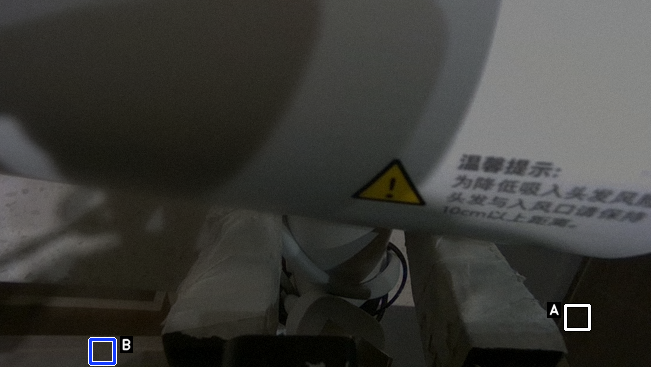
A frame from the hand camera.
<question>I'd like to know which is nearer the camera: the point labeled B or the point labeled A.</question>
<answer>the point labeled B</answer>
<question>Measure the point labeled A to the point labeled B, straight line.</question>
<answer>approx. 905 millimeters</answer>
